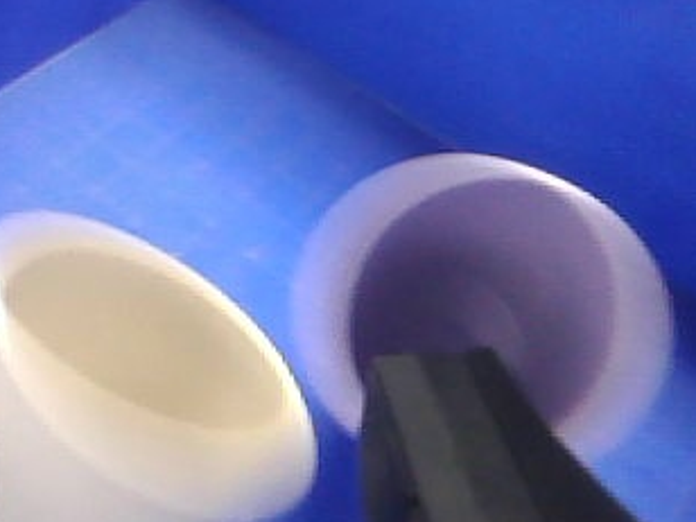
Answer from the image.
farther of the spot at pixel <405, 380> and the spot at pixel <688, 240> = The spot at pixel <688, 240>.
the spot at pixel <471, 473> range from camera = 9.7 centimeters.
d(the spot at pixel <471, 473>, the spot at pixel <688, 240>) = 37.9 centimeters.
